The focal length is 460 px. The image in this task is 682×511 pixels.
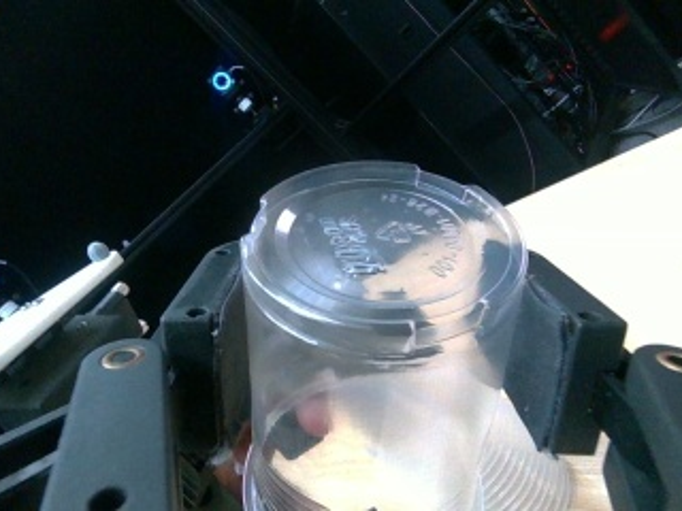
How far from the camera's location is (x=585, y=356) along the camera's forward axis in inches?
2.87

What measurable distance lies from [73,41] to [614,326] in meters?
1.562

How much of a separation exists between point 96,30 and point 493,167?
1.280m

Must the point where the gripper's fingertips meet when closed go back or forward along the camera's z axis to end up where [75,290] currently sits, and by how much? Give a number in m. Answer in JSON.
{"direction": "forward", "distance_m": 0.034}

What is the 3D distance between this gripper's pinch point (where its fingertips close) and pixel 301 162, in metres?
1.456

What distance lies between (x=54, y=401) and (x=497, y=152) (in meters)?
1.555

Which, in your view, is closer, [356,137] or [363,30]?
[363,30]

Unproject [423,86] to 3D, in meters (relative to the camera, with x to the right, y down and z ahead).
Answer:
(0.244, -0.505, 1.389)

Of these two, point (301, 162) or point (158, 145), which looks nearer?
point (158, 145)

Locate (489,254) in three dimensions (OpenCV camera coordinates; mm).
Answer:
(25, 0, 78)

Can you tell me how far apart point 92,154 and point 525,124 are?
1.300 meters

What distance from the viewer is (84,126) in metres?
1.253

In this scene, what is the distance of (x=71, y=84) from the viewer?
125.2 centimetres

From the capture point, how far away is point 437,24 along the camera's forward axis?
4.471 feet

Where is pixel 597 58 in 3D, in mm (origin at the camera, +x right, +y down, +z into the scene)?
(1015, -780, 1860)

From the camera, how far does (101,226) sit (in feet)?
4.073

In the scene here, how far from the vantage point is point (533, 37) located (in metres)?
1.902

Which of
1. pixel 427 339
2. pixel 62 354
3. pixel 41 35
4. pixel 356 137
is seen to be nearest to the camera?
pixel 427 339

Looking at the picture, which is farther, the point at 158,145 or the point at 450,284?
the point at 158,145

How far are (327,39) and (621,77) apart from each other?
1.239 metres

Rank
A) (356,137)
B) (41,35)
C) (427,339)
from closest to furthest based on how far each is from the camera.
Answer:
1. (427,339)
2. (41,35)
3. (356,137)

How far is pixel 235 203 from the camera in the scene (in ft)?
4.502

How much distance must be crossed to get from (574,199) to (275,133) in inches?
46.08

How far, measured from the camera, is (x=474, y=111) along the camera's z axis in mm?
1457

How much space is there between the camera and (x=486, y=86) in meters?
1.420

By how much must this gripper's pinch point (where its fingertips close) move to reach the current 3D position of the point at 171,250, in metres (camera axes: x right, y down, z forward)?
(-0.465, -0.021, 1.129)

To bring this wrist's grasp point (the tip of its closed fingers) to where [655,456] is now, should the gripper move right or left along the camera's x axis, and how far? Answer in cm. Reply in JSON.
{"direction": "right", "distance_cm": 3.5}
